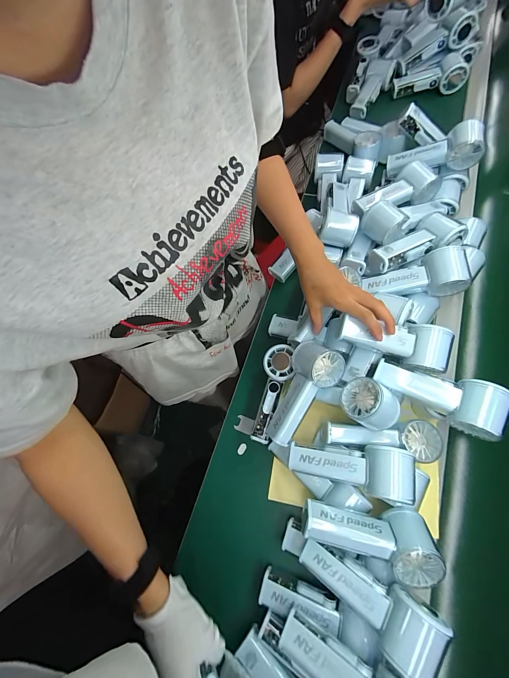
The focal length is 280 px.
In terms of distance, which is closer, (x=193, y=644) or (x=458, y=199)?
(x=193, y=644)

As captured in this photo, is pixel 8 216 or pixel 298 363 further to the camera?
pixel 298 363

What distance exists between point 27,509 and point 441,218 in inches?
43.01

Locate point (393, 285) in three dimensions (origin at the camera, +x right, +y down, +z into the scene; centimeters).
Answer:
(22.1, -8.4, 44.2)

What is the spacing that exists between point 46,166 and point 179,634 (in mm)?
411

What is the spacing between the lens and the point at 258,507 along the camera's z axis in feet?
1.400

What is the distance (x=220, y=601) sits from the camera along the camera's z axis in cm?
38.1

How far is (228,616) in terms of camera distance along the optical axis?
371 millimetres

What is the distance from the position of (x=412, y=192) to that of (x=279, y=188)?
0.269 m

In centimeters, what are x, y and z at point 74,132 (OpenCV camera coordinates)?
(-10.0, -11.4, 15.5)

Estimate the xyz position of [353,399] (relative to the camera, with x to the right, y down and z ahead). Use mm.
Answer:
(131, 80, 369)

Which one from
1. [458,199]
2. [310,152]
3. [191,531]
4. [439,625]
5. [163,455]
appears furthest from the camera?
[163,455]

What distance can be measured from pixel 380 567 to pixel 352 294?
13.18 inches

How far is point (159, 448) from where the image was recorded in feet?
3.761

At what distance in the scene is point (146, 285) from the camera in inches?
7.95

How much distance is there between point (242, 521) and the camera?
422 mm

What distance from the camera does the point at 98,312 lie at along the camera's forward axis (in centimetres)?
19.5

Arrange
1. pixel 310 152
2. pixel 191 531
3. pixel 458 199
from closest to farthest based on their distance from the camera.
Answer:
pixel 191 531, pixel 458 199, pixel 310 152

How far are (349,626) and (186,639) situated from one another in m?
0.188

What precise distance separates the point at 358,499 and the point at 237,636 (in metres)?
0.233

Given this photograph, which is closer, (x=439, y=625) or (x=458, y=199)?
(x=439, y=625)

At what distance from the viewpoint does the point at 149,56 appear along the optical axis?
0.539ft

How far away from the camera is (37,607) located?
354 millimetres
